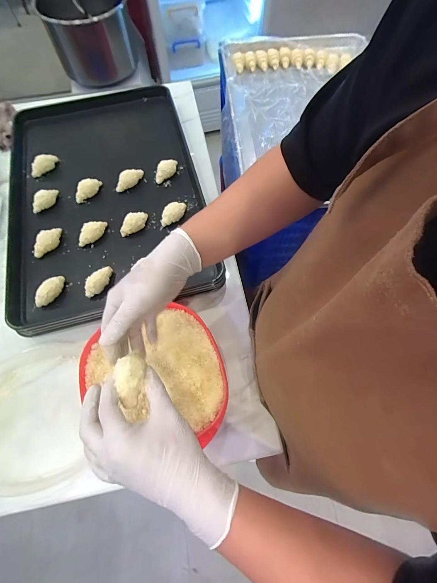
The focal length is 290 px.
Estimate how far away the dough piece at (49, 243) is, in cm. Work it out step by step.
Edge pixels: (42, 230), (42, 257)
Physical size ~ 5.5 cm
Size in the image = 257 - 230 = 27 px
Distance = focal length * physical size / size in the image = 290 * 5.5 / 27 = 59.1 cm
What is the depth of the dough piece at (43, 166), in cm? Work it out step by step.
Edge pixels: (31, 174), (58, 158)
Physical size ~ 7.4 cm
Size in the image = sqrt((58 - 31)**2 + (174 - 158)**2) = 31 px
Distance = focal length * physical size / size in the image = 290 * 7.4 / 31 = 69.2 cm
